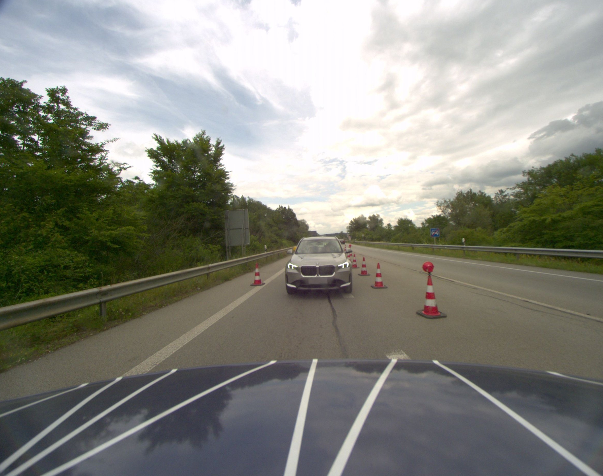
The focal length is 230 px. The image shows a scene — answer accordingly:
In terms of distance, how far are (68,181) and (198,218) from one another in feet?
24.9

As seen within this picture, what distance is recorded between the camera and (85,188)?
759cm

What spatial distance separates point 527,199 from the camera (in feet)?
155

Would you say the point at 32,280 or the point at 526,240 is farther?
the point at 526,240

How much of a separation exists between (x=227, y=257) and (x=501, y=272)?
14680 mm

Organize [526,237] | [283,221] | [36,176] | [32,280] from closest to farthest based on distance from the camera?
[32,280] → [36,176] → [526,237] → [283,221]

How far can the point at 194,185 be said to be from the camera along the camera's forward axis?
15.4 meters

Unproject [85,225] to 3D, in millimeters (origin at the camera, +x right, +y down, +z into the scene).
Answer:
(-5956, -330, 6918)

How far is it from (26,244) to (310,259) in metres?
7.39

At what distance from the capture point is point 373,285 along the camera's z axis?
311 inches

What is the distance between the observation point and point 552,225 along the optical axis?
13335mm

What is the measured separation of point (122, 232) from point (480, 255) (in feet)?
65.0

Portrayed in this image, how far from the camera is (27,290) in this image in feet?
17.8

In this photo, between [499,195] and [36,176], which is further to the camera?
[499,195]

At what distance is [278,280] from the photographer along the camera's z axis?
9716 millimetres

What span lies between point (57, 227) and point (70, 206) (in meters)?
1.18

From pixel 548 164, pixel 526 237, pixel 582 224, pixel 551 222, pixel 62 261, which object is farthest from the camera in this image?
pixel 548 164

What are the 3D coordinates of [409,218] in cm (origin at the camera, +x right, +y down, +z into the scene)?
(3057, -540, 6398)

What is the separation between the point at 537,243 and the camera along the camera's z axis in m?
13.9

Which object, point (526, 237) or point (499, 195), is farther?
point (499, 195)

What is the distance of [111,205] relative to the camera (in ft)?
28.3

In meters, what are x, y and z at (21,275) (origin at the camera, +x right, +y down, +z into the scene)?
(-5.47, 0.74, 4.95)

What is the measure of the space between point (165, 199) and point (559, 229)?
23.1 m
